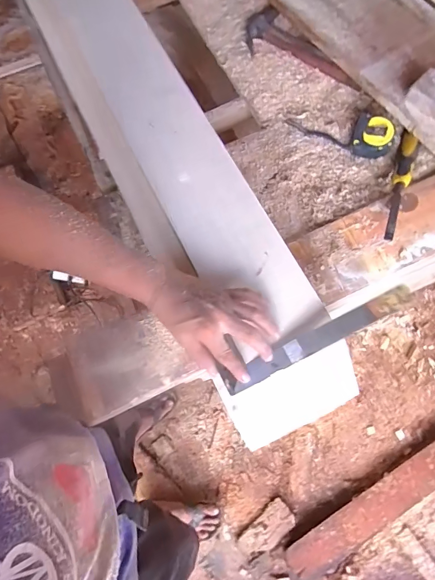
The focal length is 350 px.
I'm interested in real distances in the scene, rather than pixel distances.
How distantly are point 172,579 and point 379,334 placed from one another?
104.3cm

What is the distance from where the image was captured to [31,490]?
278 mm

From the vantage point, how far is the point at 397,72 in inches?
24.97

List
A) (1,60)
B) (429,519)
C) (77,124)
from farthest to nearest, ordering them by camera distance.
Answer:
(1,60) > (429,519) > (77,124)

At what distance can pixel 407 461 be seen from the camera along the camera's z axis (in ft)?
3.74

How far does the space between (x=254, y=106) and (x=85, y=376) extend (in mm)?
579

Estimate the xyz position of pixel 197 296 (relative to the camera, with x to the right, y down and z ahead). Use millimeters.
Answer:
(-24, 8, 413)

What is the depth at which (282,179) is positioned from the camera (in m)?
0.62

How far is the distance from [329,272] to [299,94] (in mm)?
380

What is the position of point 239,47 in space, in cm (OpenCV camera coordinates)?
(4.6, -49.9, 72.3)

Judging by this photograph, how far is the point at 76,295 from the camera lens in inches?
54.44

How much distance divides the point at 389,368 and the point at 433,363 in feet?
0.52

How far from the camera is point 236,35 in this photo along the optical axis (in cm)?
73.5

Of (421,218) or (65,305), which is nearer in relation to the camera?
(421,218)

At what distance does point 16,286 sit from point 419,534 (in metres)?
1.63

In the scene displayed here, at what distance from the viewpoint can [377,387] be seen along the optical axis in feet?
4.12

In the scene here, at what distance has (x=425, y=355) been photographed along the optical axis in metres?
1.28

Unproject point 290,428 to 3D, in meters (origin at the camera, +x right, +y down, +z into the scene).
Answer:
(0.102, 0.194, 0.493)

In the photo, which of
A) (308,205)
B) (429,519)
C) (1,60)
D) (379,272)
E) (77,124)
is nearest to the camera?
(379,272)

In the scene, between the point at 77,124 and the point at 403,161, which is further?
the point at 77,124

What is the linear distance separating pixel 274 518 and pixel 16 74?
2.28 meters

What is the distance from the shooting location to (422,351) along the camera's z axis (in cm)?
128.7

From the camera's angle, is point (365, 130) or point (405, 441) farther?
point (405, 441)
